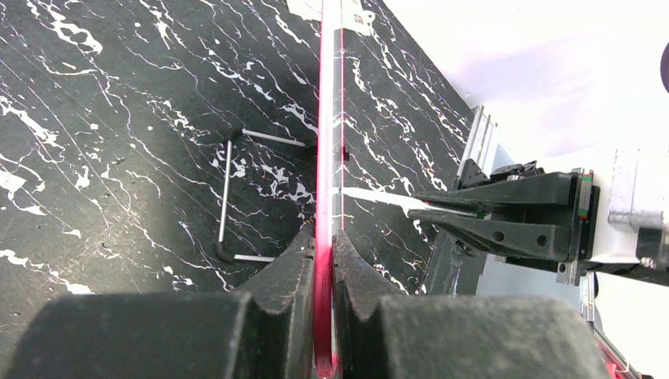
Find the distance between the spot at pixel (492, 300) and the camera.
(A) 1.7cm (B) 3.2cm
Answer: (B)
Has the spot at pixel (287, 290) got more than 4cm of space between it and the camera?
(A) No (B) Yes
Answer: (B)
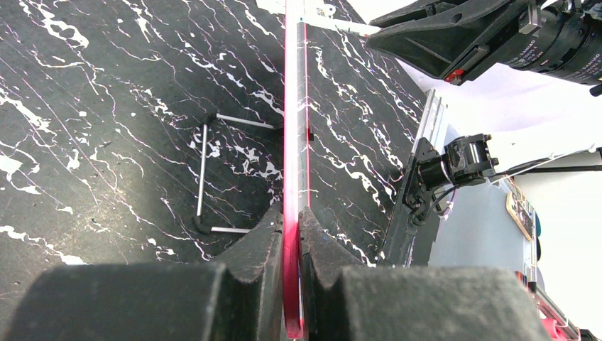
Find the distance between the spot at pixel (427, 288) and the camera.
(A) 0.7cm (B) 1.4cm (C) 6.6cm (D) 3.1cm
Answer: (D)
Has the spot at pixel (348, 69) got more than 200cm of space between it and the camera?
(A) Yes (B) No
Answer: (B)
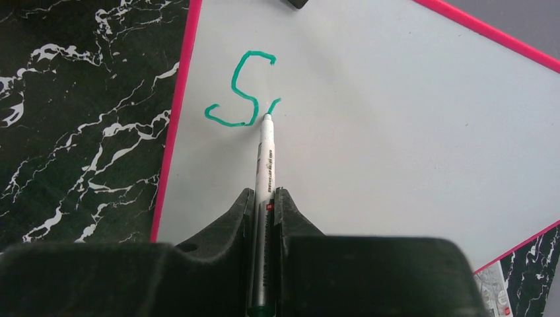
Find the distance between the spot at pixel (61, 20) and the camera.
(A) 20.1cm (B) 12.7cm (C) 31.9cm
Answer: (C)
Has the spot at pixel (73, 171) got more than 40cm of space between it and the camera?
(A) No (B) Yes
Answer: (A)
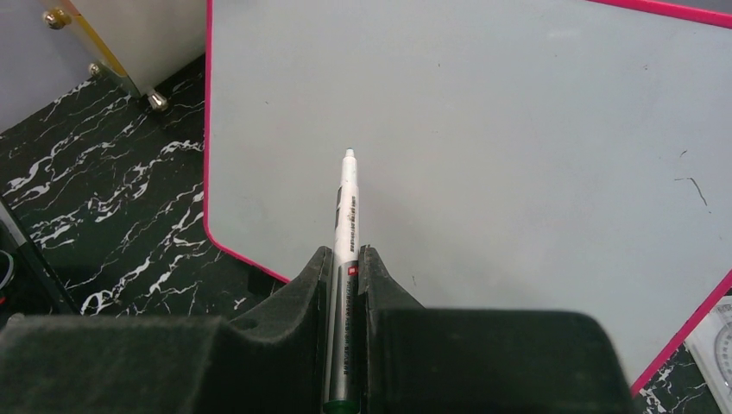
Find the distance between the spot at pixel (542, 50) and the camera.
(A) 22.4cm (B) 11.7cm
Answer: (A)
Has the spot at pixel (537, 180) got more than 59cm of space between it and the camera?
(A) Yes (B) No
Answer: (B)
